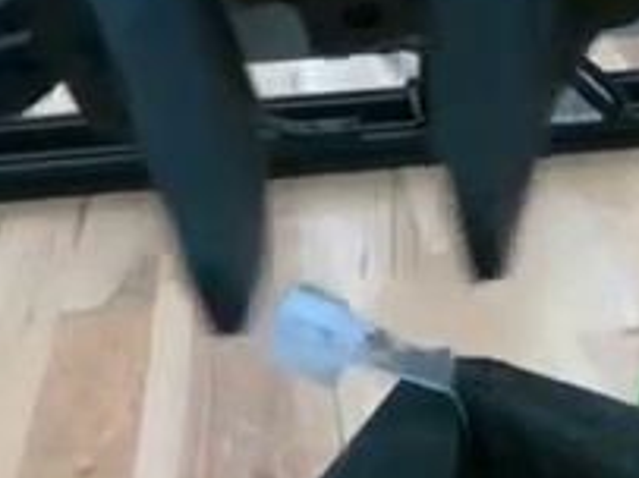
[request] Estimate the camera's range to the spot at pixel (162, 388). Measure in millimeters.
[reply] 427
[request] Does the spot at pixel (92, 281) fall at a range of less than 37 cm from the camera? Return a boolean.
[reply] False
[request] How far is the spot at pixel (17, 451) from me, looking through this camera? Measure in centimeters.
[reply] 39.8
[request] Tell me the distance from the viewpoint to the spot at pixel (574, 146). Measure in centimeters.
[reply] 58.8
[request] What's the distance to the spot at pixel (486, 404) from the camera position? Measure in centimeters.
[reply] 9.0
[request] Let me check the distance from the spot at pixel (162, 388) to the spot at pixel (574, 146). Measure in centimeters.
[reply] 29.2
